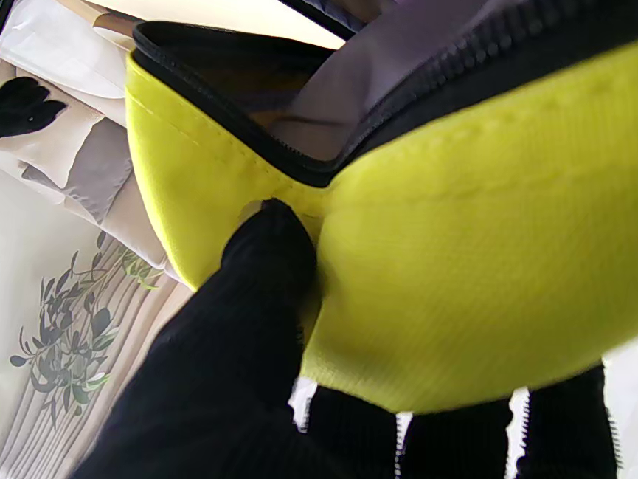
(1) From where this photo was taken, how far away is pixel x=618, y=113?
[A] 5.8 cm
[B] 3.3 cm
Solution: A
(2) How much distance separates the camera from pixel x=104, y=176?
[A] 135.5 cm
[B] 87.4 cm
Solution: B
(3) Depth estimate for pixel x=119, y=25, please.
[A] 86.2 cm
[B] 43.4 cm
Solution: A
(4) Find the distance between pixel x=71, y=264 and the camera.
[A] 122.8 cm
[B] 57.0 cm
[C] 83.7 cm
[D] 38.8 cm
Solution: C
(5) Could you estimate how far pixel x=467, y=285 is from the camera?
[A] 7.6 cm
[B] 4.2 cm
Solution: A
(6) Say the depth of pixel x=539, y=92.
[A] 2.0 cm
[B] 6.4 cm
[C] 3.0 cm
[D] 4.4 cm
Solution: B
(7) What depth would a depth sensor at the camera report for pixel x=505, y=109?
[A] 6.7 cm
[B] 13.6 cm
[C] 27.6 cm
[D] 56.0 cm
Solution: A
